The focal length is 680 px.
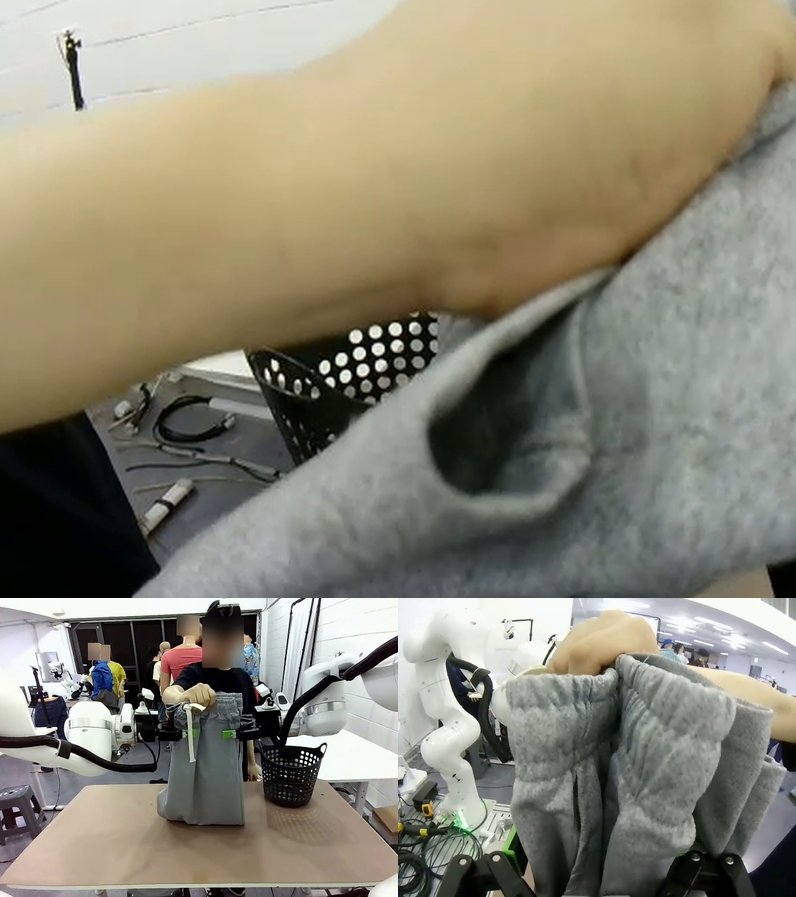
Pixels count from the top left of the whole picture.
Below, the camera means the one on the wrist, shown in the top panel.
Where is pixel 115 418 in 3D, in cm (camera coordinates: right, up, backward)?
(-111.7, -47.0, -251.5)

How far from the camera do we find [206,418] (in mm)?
2436

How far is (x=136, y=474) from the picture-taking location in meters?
2.201

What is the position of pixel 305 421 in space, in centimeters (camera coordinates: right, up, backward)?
(-7.7, -9.9, -54.6)

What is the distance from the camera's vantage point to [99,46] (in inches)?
82.14

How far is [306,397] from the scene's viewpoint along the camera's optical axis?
21.38 inches

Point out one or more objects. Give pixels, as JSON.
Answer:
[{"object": "fabric", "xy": [676, 431]}]

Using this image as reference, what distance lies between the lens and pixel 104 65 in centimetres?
210.7

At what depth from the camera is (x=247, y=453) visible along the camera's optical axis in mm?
2240

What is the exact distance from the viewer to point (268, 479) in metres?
2.108

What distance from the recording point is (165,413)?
247.1 centimetres
